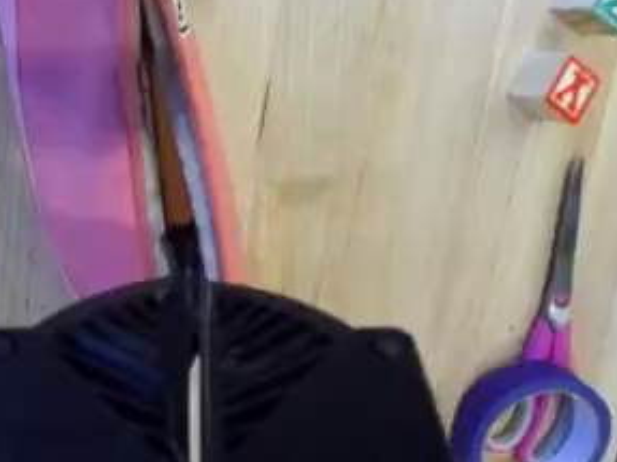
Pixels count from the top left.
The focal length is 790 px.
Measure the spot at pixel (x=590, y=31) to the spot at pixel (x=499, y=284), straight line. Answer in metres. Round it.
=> 0.16
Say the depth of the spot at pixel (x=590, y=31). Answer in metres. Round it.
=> 0.48
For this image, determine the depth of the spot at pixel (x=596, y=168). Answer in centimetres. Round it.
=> 53
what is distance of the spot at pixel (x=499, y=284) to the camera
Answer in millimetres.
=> 515
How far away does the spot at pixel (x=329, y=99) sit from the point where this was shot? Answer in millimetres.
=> 425
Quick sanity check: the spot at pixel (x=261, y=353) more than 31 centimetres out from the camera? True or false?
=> false
